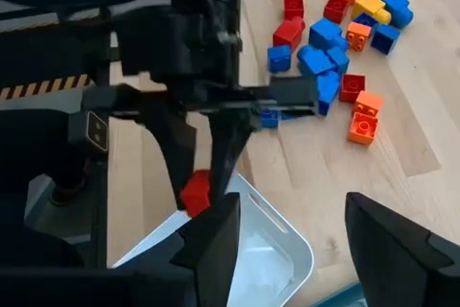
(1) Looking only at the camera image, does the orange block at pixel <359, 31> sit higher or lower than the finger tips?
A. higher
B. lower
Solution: A. higher
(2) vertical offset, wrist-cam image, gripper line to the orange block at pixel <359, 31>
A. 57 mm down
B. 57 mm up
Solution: B. 57 mm up
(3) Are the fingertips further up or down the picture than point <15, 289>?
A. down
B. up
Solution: B. up
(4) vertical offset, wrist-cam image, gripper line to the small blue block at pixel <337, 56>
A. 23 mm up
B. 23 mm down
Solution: A. 23 mm up
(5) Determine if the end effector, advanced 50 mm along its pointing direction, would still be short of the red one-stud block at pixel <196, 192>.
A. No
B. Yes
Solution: B. Yes
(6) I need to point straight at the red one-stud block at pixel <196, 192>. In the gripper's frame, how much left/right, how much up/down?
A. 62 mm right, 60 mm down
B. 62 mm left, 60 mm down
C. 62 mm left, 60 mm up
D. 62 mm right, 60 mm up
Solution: B. 62 mm left, 60 mm down
